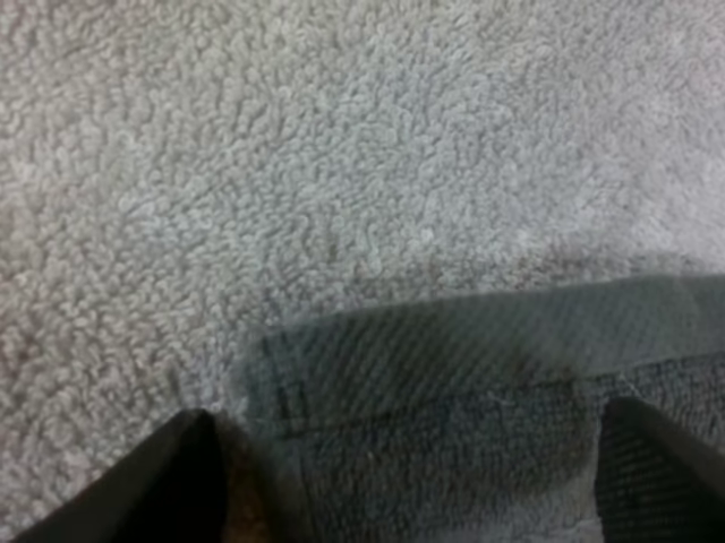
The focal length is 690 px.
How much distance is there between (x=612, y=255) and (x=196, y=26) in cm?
9.5

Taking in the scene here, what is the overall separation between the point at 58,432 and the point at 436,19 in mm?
93

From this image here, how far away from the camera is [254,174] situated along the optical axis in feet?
0.37

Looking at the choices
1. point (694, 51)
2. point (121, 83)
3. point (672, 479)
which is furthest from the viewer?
point (694, 51)

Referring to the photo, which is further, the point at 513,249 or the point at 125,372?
the point at 513,249

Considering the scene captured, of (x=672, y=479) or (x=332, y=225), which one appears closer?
(x=672, y=479)

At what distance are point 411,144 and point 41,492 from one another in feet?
0.27

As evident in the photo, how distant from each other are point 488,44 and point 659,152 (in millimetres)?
50

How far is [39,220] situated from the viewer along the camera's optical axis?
0.10m

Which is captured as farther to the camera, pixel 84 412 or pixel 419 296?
pixel 419 296

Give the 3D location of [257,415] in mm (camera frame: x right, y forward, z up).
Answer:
(-17, 101, -19)

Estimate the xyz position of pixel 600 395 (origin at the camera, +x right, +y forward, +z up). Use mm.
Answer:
(37, 114, -18)

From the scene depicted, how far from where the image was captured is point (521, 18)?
5.29 inches

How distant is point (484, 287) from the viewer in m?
0.13

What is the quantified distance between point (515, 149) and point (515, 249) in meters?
0.02

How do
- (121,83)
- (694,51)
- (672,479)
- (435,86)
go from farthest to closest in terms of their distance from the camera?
(694,51) → (435,86) → (121,83) → (672,479)

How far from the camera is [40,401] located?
100 millimetres

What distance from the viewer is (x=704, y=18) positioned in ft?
0.52

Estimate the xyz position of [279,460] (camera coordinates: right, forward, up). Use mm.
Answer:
(-14, 102, -26)

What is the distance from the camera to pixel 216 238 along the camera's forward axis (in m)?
0.11

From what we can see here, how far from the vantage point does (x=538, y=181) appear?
0.14m

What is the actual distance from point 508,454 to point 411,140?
0.06 m

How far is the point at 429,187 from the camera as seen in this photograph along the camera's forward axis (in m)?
0.13
